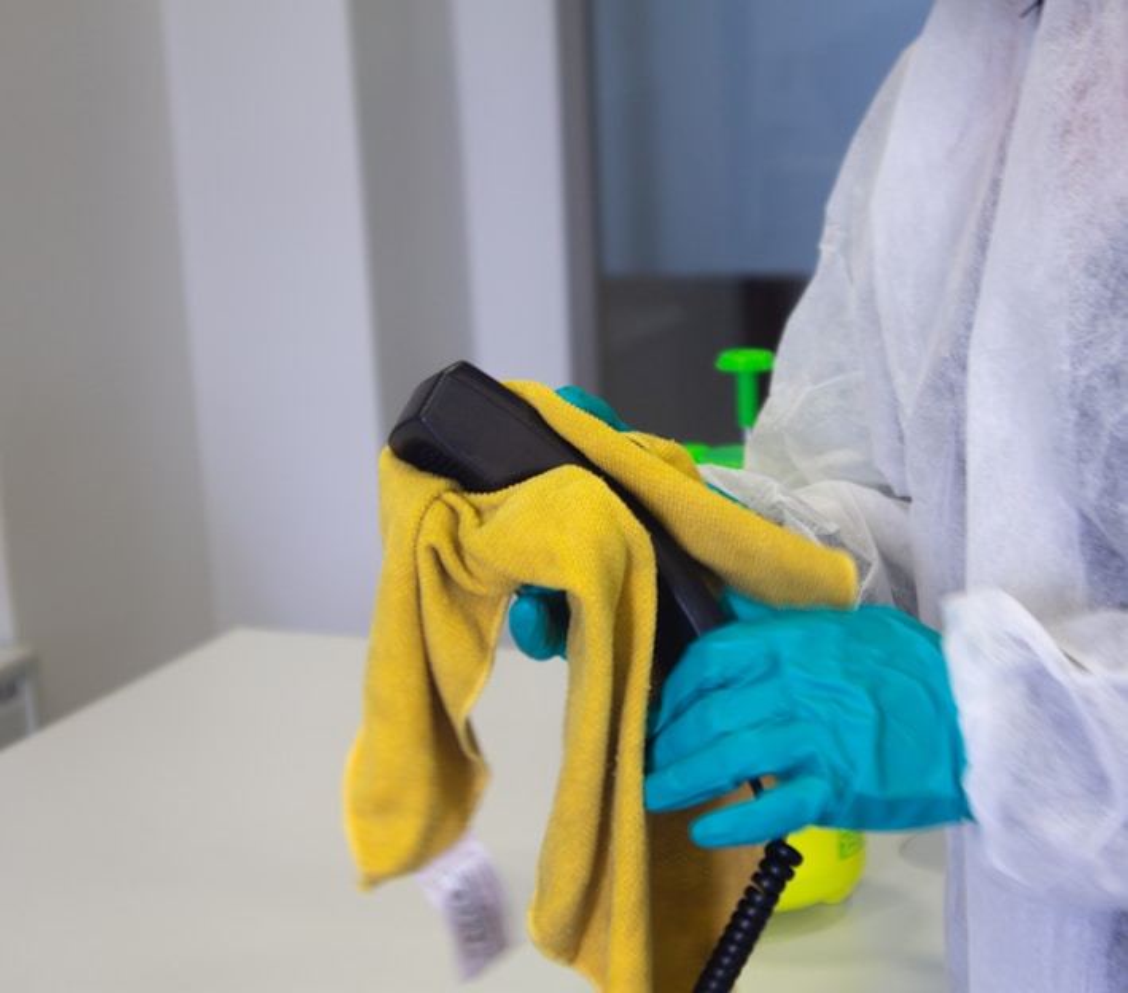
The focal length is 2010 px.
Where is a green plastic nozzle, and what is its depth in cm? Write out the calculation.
Pixel: (746, 379)
Opposite edges: (745, 349), (746, 430)
Apparent size = sqrt((746 - 745)^2 + (430 - 349)^2) = 81 px
True size: about 5.3 cm
Distance from the camera = focal length * true size / apparent size = 2010 * 5.3 / 81 = 131.5 cm
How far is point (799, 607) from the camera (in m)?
0.920
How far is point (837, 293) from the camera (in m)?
1.199
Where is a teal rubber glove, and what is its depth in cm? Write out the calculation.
Pixel: (809, 726)
Opposite edges: (649, 735), (955, 720)
Apparent size = sqrt((955 - 649)^2 + (735 - 720)^2) = 306 px
True size: about 13.6 cm
Distance from the camera = focal length * true size / apparent size = 2010 * 13.6 / 306 = 89.3 cm
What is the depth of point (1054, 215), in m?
0.926
